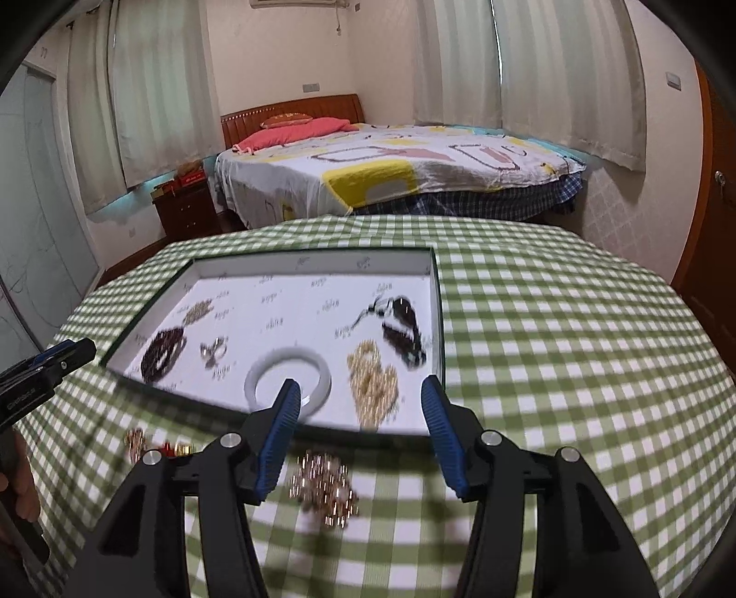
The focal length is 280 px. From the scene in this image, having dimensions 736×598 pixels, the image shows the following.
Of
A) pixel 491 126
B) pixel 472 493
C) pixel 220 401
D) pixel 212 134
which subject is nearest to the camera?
pixel 472 493

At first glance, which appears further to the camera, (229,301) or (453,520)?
(229,301)

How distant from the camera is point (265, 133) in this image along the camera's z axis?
5.667 ft

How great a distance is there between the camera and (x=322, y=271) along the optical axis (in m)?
0.329

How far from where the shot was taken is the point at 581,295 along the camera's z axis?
0.258 metres

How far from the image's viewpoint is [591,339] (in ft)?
0.680

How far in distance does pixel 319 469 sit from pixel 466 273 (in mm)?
257

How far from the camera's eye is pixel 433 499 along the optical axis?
0.448ft

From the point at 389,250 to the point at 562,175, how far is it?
1.231 metres

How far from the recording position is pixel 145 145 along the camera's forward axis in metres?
1.423

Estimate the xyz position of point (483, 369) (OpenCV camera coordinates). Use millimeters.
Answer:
(98, 42, 205)

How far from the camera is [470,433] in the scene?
0.077 metres

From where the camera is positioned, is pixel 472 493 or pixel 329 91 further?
pixel 329 91

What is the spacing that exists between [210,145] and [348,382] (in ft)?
7.999

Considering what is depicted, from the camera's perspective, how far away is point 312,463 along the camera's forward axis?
153mm

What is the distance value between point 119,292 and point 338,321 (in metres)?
0.470

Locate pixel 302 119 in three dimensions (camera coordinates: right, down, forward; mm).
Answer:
(-444, -1545, 1799)

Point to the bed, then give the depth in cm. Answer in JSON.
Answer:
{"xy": [390, 166], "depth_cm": 54.8}
